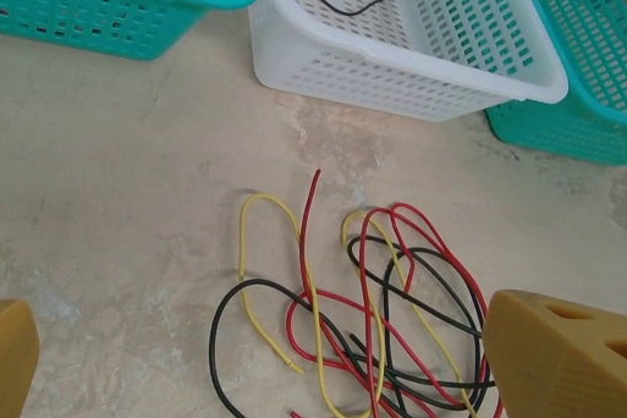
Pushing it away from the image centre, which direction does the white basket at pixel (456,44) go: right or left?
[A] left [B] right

B

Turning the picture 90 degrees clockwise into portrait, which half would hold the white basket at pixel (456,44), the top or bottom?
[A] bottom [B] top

A

